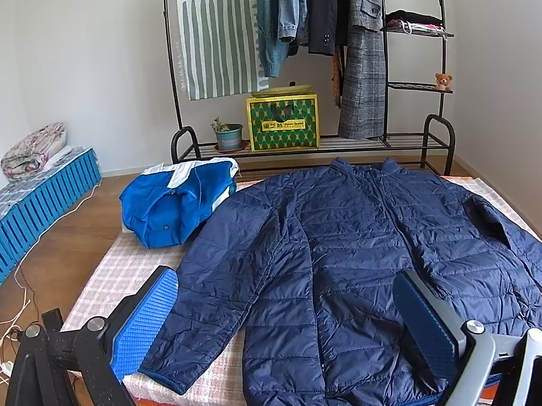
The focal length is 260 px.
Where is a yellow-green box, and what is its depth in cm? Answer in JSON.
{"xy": [284, 124], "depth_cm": 121.7}
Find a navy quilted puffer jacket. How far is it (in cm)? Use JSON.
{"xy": [349, 263], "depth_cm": 45.8}
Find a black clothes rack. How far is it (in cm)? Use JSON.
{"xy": [382, 7], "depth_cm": 83.0}
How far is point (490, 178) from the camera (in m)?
1.236
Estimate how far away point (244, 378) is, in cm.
28.5
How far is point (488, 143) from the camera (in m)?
1.223
